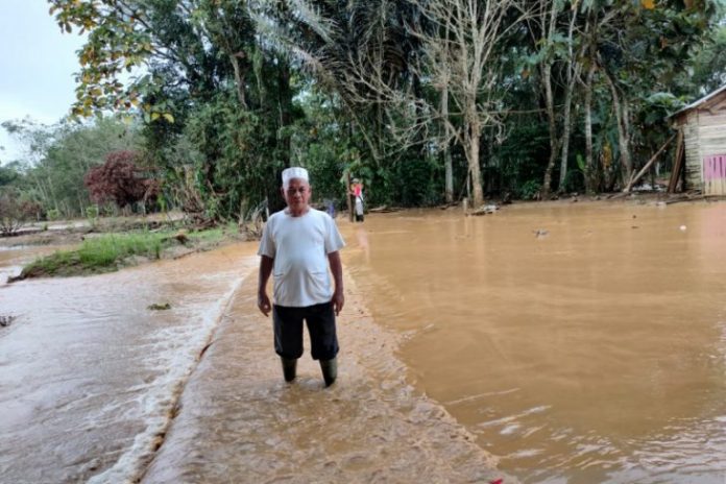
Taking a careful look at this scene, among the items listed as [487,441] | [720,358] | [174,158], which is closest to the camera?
[487,441]

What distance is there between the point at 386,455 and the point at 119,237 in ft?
44.3

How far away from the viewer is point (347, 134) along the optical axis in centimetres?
2059

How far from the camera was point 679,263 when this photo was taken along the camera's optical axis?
20.1 ft

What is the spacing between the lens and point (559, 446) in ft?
7.81

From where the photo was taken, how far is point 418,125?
1825 cm

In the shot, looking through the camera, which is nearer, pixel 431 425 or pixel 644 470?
pixel 644 470

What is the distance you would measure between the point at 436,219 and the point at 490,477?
13977 mm

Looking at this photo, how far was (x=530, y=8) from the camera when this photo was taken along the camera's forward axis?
17109 millimetres

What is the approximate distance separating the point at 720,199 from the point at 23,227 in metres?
32.3

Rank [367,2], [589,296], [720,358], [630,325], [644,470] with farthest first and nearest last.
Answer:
[367,2] → [589,296] → [630,325] → [720,358] → [644,470]

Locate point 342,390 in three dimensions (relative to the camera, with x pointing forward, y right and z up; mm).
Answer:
(3320, -133, -975)

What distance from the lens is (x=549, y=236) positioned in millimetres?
9516

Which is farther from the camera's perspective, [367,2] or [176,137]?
[176,137]

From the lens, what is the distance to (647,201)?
14805 mm

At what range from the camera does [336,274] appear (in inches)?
135

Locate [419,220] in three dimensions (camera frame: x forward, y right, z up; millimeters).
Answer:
(16188, 1819, 684)

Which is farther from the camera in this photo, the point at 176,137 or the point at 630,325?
the point at 176,137

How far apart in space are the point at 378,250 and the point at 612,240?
413cm

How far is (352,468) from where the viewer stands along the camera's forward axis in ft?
7.75

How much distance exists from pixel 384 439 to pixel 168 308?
15.7 feet

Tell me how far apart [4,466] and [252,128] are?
1826cm

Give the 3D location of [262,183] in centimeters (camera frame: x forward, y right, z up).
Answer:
(2130, -424, 248)
